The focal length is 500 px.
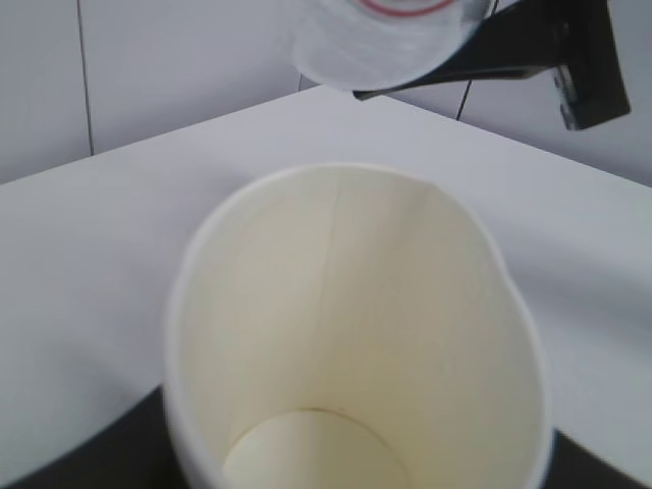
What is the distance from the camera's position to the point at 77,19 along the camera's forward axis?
35.9 cm

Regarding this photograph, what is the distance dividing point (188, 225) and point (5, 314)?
0.119m

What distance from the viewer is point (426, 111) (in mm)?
649

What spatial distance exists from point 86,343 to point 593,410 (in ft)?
0.845

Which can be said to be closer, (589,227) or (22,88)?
(22,88)

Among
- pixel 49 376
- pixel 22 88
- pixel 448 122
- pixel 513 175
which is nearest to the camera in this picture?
pixel 49 376

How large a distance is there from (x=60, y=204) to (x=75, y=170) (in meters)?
0.047

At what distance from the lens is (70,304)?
0.855 feet

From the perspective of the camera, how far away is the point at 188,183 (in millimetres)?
385

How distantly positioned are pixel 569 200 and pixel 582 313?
0.627 feet

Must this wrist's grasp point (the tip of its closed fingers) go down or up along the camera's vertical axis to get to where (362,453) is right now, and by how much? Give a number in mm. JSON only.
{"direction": "down", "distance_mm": 36}

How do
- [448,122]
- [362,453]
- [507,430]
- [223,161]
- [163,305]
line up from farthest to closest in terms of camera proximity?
[448,122] > [223,161] > [163,305] > [362,453] > [507,430]

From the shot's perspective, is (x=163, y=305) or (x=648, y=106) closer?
(x=163, y=305)

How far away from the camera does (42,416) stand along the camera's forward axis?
0.205 m

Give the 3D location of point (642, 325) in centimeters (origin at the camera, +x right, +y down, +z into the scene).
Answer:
(21.0, 6.5, 33.5)

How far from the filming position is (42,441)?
196mm

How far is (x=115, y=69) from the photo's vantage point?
1.326ft

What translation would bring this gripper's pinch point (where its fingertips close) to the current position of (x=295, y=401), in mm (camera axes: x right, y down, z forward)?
(-12, 22, 36)

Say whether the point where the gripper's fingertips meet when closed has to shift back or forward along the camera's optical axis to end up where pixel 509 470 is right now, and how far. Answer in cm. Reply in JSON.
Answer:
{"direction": "back", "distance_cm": 4.7}

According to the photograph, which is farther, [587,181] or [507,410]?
[587,181]

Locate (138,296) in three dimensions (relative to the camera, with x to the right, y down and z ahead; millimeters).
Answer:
(-102, 38, 273)

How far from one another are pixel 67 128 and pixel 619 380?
1.349 feet

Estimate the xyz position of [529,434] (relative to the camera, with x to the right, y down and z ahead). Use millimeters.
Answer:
(32, 33, 80)

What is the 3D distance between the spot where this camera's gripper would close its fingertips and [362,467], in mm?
47

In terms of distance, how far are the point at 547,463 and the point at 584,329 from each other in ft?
0.931

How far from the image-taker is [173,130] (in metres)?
0.456

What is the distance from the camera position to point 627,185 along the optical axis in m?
0.555
